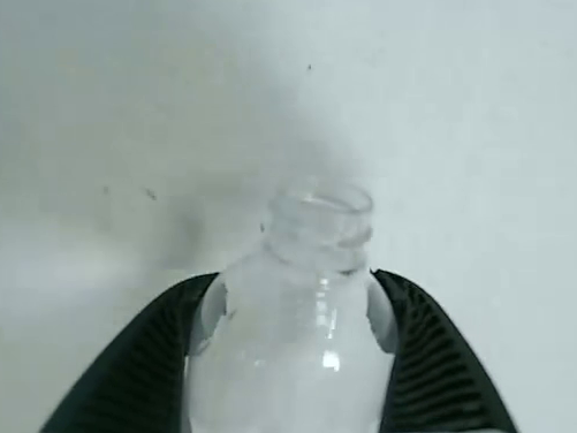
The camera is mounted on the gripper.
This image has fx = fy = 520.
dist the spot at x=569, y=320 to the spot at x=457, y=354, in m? Somewhere around 0.086 m.
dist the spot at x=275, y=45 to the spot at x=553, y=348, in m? Somewhere around 0.128 m.
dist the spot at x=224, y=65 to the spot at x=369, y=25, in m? Somewhere around 0.034 m.
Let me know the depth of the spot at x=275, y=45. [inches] The spot at x=275, y=45 sits about 4.6 in away.
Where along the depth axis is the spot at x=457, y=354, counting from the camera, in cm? It's about 9.8 cm away.
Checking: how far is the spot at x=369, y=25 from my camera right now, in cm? Roughly 12.0 cm from the viewpoint.
